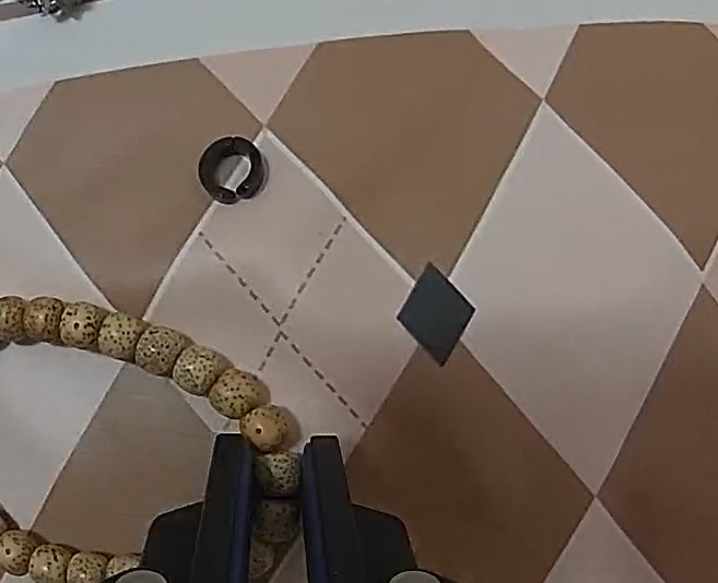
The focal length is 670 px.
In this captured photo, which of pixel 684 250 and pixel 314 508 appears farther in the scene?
pixel 684 250

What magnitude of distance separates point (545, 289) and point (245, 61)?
0.079 meters

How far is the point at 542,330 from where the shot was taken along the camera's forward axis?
0.132 meters

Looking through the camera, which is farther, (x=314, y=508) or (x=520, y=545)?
(x=520, y=545)

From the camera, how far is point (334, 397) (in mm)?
129

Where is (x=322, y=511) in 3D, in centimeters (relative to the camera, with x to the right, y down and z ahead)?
(-0.5, 3.2, 9.6)

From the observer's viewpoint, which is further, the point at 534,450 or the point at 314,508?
the point at 534,450

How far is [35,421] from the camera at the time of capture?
0.419 feet

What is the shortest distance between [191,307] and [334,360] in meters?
0.030

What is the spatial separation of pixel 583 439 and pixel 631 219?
46 millimetres

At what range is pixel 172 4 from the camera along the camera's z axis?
139mm

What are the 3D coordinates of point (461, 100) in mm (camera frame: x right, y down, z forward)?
(22, -40, 137)

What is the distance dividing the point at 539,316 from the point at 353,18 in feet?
0.244

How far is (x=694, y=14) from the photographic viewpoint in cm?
14.1

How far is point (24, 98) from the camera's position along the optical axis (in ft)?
0.446

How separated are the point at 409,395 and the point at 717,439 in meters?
0.070

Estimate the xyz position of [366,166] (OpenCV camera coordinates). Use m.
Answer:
(0.002, -0.025, 0.135)

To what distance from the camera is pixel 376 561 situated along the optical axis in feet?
0.287

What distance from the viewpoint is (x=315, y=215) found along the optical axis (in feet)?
0.438

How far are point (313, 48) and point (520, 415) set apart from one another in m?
0.087

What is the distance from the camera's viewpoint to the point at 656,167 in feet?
0.446
